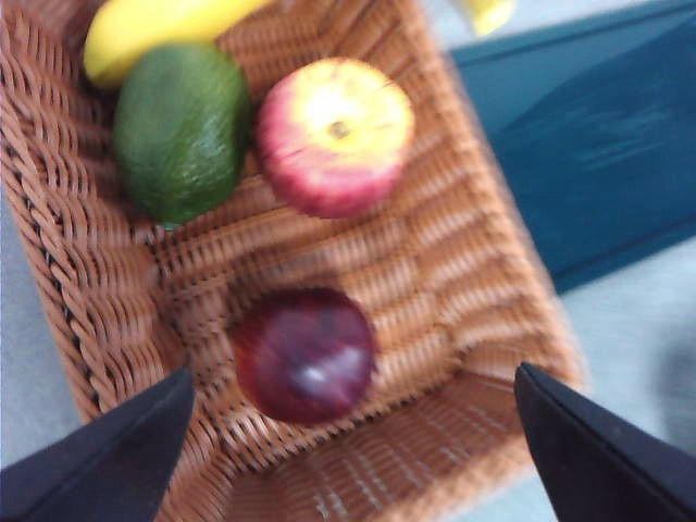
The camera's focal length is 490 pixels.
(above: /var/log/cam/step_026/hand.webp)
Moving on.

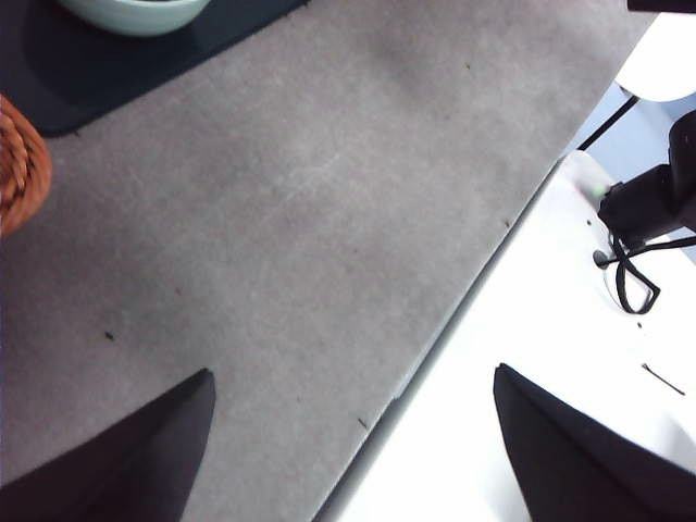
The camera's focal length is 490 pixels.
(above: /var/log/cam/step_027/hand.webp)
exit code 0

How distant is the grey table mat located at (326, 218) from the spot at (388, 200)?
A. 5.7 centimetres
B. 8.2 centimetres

A.

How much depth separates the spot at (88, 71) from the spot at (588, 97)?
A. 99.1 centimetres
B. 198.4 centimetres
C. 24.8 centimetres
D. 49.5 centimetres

C.

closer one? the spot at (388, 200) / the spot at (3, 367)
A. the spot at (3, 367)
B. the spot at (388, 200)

A.

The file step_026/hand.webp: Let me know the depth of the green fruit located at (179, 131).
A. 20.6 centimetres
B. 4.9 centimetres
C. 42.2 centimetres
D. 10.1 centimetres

A.

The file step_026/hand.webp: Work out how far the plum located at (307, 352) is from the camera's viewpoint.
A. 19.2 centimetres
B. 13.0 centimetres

A.

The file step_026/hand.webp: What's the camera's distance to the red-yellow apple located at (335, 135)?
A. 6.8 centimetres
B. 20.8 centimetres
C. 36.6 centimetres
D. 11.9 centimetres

B.

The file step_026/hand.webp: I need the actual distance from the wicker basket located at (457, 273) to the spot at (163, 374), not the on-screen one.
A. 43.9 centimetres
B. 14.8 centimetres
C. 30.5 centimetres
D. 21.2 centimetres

B.

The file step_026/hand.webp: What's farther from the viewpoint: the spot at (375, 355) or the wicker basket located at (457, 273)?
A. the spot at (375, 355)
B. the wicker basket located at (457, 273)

B.

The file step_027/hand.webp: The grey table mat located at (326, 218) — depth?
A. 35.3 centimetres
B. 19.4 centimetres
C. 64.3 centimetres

A.

